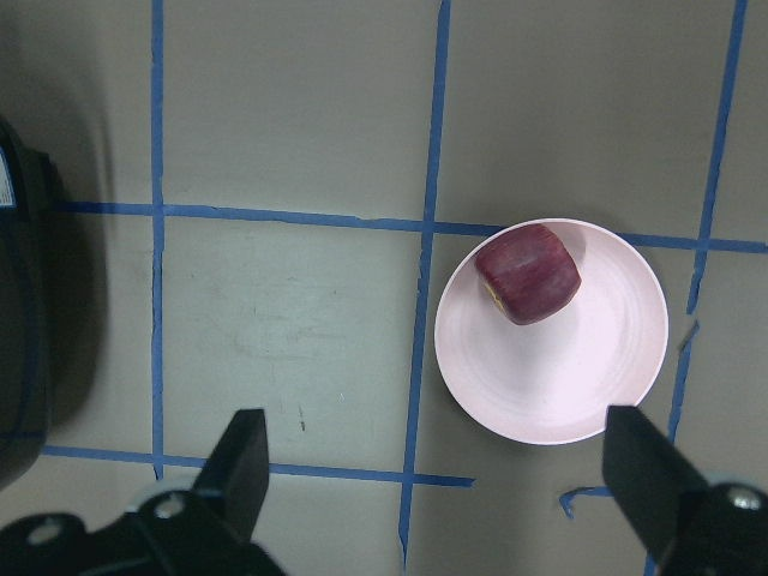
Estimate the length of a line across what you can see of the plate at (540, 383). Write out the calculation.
Real span ≈ 19.4 cm
Opposite edges: (459, 401), (643, 258)
Apparent span = √((643 − 459)² + (401 − 258)²) = 233 px
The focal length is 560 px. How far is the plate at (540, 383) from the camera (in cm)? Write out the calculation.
Depth = focal length × real span ÷ apparent span = 560 × 19.4 ÷ 233 = 46.6 cm
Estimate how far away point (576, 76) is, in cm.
46.4
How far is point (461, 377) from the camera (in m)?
0.493
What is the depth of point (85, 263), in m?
0.500
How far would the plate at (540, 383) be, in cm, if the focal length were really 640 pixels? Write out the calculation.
Depth = focal length × real span ÷ apparent span = 640 × 19.4 ÷ 233 = 53.3 cm
